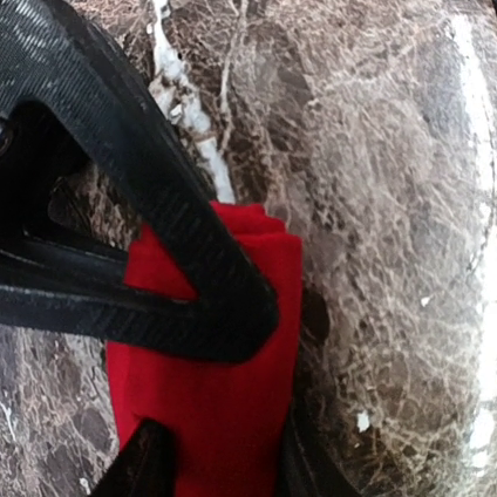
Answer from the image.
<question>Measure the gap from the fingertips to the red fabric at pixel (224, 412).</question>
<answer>Distance is 0.7in.</answer>
